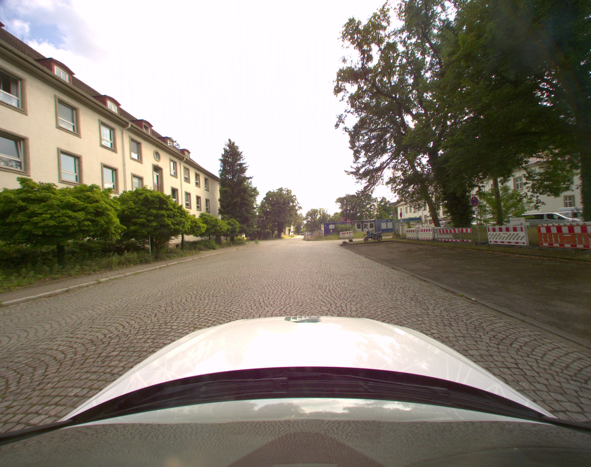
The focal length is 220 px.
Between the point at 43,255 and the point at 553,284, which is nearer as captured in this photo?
the point at 553,284

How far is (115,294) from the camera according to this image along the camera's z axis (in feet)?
21.4

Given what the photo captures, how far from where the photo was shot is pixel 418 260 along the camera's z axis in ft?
32.7

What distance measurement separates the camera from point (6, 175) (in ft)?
38.9

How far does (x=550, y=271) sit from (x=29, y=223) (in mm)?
18247

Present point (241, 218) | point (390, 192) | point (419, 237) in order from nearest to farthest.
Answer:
1. point (419, 237)
2. point (390, 192)
3. point (241, 218)

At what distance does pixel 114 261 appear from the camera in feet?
39.8

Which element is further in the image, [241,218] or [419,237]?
[241,218]

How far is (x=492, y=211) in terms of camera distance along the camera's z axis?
24.8 meters

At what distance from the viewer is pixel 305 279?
7191mm

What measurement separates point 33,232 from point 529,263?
18748 millimetres

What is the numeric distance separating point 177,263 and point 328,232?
99.5ft

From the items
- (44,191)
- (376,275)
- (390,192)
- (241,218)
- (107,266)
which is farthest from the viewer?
(241,218)

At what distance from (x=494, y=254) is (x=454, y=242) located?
5.80 metres

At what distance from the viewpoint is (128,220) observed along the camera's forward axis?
14355mm

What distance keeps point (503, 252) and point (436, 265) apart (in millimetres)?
4299

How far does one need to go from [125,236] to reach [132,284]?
27.5 ft

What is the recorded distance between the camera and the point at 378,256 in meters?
12.6

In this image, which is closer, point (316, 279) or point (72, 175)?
point (316, 279)

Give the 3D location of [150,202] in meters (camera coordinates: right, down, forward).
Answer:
(-9.92, -1.93, 14.71)

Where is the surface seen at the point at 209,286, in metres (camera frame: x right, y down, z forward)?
(-2.68, 1.59, 6.56)

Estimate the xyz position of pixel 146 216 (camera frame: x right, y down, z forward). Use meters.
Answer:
(-10.12, -1.03, 14.60)

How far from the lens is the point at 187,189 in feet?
98.8
